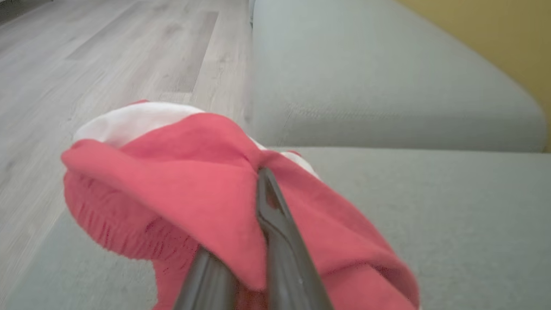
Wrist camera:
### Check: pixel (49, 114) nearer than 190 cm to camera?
Yes

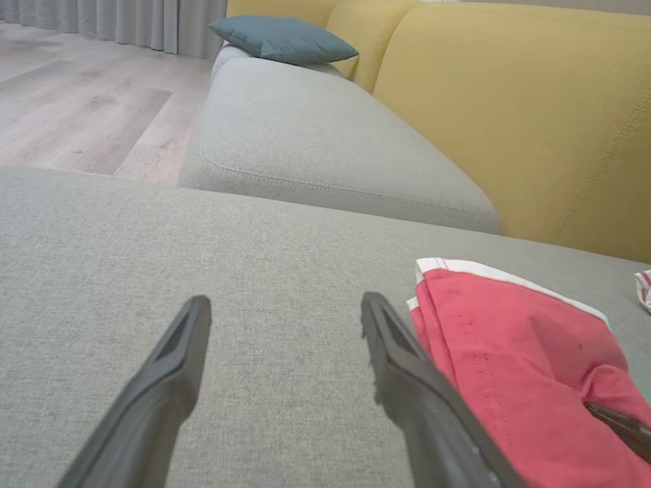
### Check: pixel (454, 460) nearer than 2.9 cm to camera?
No

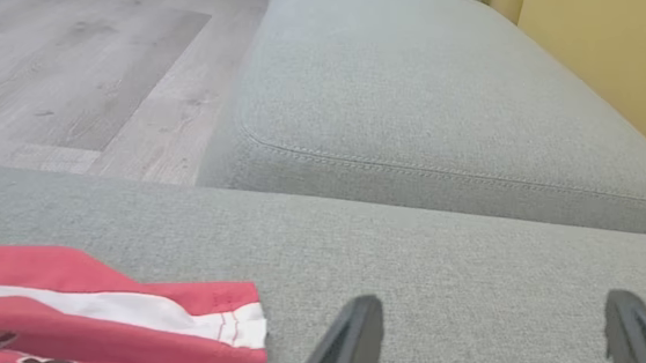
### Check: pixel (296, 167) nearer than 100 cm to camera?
Yes

